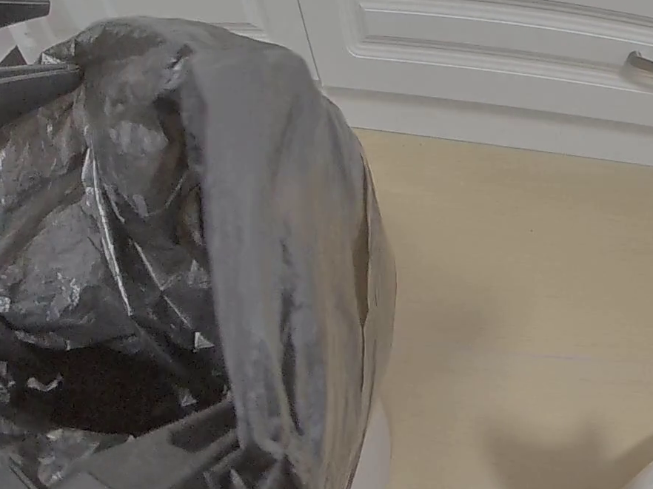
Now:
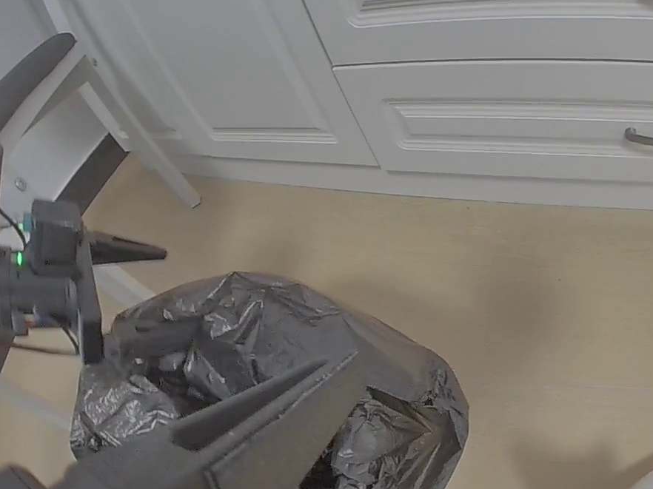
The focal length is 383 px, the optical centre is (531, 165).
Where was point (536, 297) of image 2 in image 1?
[503, 248]
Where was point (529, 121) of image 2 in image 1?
[520, 29]
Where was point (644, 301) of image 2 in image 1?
[629, 259]
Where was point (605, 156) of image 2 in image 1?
[599, 86]
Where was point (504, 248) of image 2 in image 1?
[464, 191]
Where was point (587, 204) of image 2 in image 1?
[562, 149]
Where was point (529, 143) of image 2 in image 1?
[513, 61]
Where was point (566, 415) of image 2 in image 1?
[545, 392]
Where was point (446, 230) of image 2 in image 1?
[394, 167]
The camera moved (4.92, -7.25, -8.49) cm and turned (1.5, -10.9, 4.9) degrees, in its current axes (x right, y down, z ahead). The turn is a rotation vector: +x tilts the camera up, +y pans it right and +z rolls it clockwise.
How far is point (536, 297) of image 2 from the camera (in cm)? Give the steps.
In image 1: (503, 248)
Lens distortion: small
Without the rotation = (503, 248) rotated by (-1.5, 10.9, -4.9) degrees = (584, 258)
Parallax in x = 584 - 536 = 48 px
Pixels from centre = 584 - 531 = 53 px
Depth = (focal length * move right - pixels from centre * move ahead) / parallax = (383 * 4.92 - 53 * (-8.49)) / 48 = (1884.36 - (-449.97)) / 48 = 2334.33 / 48 = 48.6 cm
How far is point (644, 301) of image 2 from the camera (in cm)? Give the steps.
In image 1: (629, 259)
Lens distortion: too large to triangulate
Depth ~ 46.6 cm
